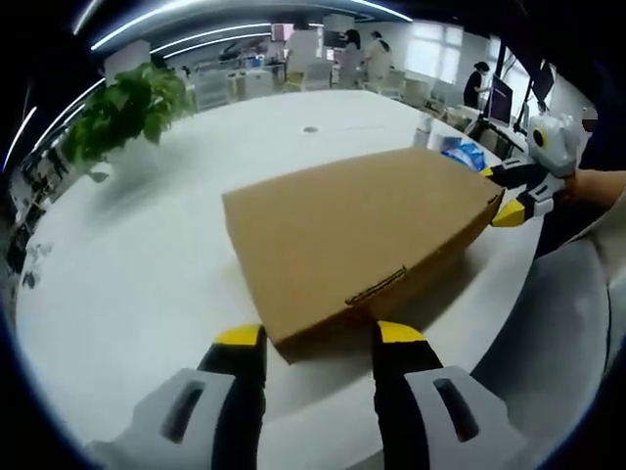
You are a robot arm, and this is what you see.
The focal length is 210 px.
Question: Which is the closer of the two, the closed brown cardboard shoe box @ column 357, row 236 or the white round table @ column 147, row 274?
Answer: The closed brown cardboard shoe box.

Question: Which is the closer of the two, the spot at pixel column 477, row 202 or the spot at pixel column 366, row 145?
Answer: The spot at pixel column 477, row 202.

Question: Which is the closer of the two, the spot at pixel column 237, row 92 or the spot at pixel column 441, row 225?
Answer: The spot at pixel column 441, row 225.

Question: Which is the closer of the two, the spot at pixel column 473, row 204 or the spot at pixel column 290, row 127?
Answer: The spot at pixel column 473, row 204.

